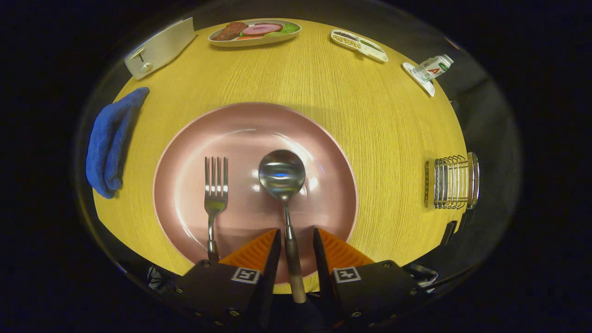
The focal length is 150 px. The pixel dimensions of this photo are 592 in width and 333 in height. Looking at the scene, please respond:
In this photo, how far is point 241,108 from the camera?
0.128 meters

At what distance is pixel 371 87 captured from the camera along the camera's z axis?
0.685ft

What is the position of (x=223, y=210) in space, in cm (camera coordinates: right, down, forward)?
(-7.9, 4.5, 13.7)

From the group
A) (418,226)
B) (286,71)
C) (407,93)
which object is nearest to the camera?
(286,71)

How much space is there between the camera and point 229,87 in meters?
0.159

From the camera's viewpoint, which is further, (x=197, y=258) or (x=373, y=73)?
(x=373, y=73)

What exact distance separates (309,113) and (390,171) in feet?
0.481

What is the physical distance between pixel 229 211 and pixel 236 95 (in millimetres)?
163

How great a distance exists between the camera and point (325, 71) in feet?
0.632

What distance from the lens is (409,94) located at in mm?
239

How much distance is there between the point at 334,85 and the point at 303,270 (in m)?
0.277

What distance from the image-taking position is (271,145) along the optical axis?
151 mm

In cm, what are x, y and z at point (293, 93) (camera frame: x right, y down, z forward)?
(-0.8, -12.0, 17.6)

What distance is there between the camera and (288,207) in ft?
0.463

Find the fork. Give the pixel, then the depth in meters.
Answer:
(215, 196), 0.136 meters

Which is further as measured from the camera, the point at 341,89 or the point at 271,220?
the point at 341,89

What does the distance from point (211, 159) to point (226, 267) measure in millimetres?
119

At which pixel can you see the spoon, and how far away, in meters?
(283, 178), 0.133 meters

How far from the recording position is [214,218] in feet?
0.441

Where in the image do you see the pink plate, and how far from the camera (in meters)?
[323,152], 0.150 meters
